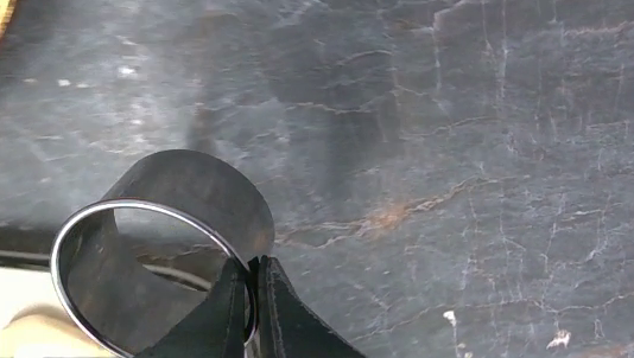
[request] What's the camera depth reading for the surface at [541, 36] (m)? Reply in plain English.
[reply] Its depth is about 0.177 meters.
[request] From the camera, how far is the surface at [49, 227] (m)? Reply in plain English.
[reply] That's 0.215 meters.
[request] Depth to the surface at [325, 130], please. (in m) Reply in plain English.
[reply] Estimated at 0.192 meters.
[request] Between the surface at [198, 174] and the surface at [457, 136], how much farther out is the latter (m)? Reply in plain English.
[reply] 0.052 meters more distance.
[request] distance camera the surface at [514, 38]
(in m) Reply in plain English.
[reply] Depth: 0.177 meters.
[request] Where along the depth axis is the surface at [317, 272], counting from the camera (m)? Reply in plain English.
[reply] About 0.219 meters from the camera.
